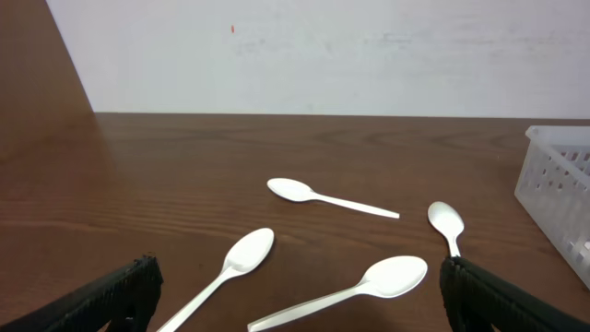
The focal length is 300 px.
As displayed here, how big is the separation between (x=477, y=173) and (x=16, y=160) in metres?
0.734

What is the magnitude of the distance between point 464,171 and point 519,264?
0.543 ft

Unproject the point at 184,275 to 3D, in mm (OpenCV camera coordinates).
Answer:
(-110, 107, 292)

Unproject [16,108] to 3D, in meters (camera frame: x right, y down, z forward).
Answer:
(-0.491, -0.101, 0.517)

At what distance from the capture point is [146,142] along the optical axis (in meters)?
0.539

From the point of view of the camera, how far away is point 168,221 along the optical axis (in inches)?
14.15

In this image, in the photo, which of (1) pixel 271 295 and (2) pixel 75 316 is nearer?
(2) pixel 75 316

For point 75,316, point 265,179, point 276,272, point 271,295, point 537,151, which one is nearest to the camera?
point 75,316

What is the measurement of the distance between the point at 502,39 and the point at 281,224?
47.9cm

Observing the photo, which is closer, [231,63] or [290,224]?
[290,224]

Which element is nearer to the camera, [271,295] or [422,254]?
[271,295]

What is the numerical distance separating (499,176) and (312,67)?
1.153 ft

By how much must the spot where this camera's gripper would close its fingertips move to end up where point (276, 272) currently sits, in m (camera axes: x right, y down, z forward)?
(-0.020, 0.070, 0.196)

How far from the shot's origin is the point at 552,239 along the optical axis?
0.307 meters

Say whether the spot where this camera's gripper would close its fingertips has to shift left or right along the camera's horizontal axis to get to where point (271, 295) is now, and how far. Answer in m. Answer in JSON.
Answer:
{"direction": "left", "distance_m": 0.022}

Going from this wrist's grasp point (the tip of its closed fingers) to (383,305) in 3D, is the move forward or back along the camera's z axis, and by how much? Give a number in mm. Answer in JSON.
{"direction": "forward", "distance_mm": 163}

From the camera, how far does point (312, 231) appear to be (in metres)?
0.336

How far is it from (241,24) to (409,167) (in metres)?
0.379

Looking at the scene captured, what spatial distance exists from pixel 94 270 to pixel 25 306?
0.182 ft

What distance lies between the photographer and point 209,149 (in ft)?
1.664

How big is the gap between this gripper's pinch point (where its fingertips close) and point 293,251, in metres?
0.225

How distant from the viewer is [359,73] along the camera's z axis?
0.552 meters

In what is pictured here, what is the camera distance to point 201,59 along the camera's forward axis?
1.889ft

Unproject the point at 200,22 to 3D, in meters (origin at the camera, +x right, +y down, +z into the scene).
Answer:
(-0.175, -0.261, 0.539)

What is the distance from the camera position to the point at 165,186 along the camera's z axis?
1.383 feet

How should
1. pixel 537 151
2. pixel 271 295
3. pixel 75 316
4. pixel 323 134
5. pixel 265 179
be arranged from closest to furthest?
1. pixel 75 316
2. pixel 271 295
3. pixel 537 151
4. pixel 265 179
5. pixel 323 134

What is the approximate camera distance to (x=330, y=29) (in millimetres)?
518
